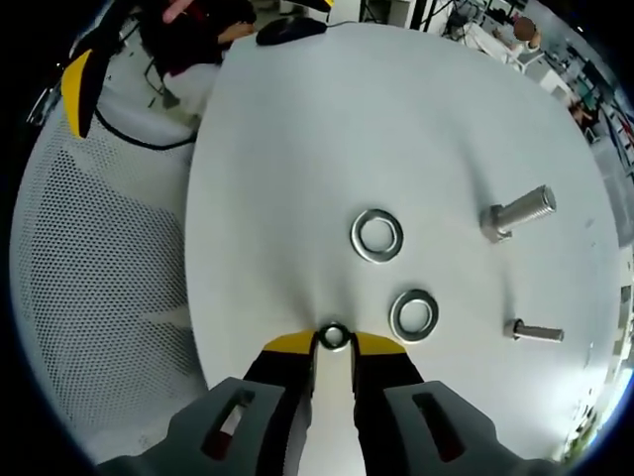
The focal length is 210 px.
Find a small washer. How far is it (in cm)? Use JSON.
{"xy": [374, 257], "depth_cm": 12.8}
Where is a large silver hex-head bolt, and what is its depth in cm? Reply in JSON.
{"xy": [498, 220], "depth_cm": 11.7}
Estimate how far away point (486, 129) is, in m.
0.158
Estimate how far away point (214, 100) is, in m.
0.167
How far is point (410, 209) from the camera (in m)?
0.136
